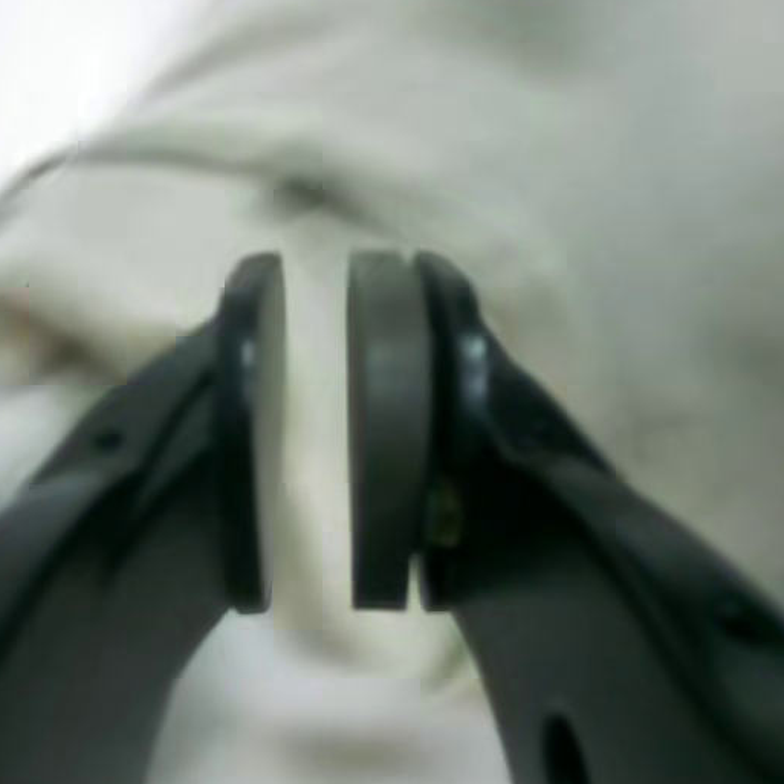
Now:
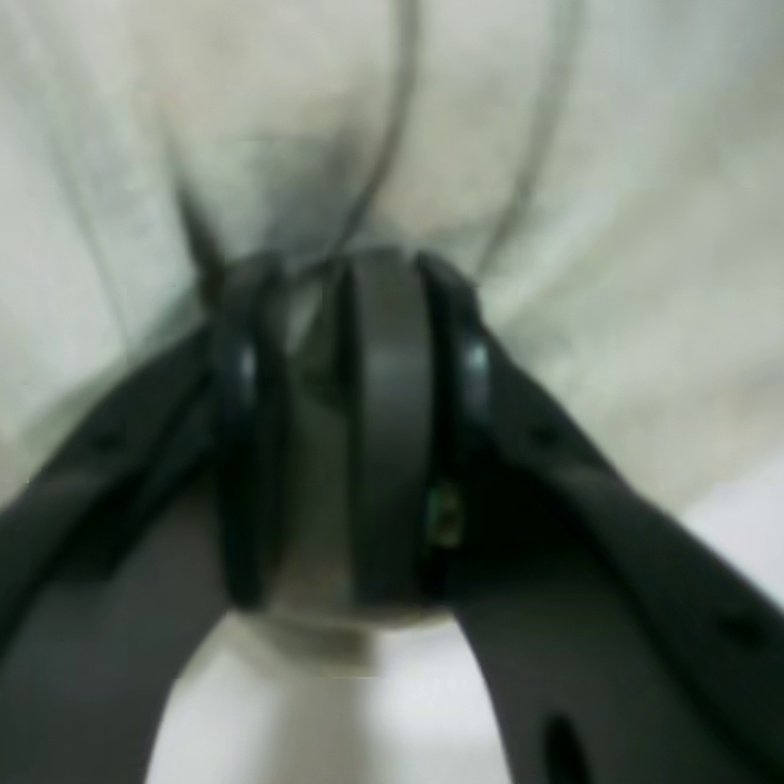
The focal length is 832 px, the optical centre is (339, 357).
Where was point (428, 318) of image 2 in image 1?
on the gripper
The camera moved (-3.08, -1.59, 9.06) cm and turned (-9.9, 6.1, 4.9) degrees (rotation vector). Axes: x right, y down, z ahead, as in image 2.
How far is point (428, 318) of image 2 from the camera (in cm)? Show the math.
Match in image 1: it moves with the camera, so can't triangulate
Depth by eye ~ 9.6 cm
